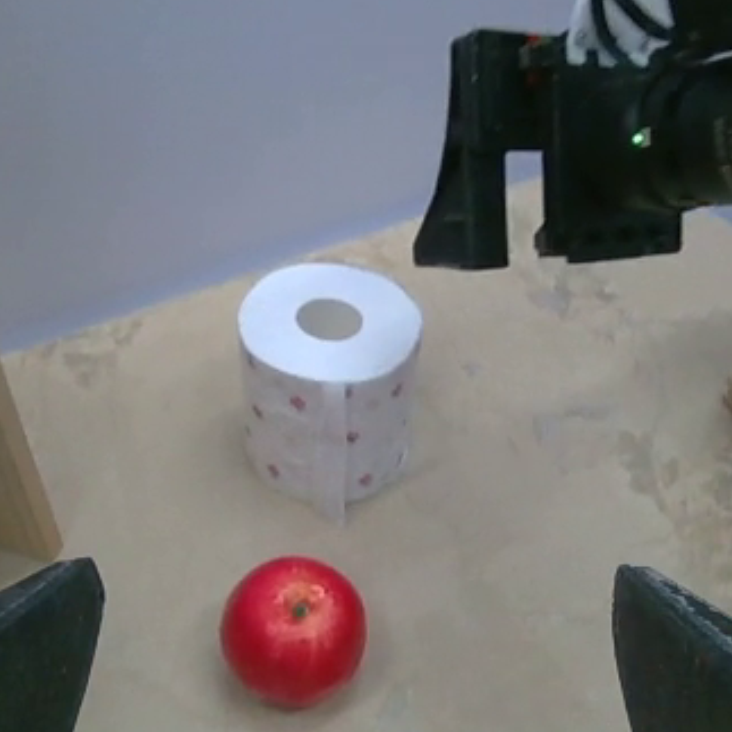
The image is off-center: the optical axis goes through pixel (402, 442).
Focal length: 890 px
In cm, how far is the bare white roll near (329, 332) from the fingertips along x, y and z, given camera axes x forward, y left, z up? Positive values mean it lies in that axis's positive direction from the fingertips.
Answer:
(38.3, 3.5, 9.0)
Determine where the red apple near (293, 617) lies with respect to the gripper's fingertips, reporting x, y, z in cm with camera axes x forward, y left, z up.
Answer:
(29.5, 4.6, -6.3)
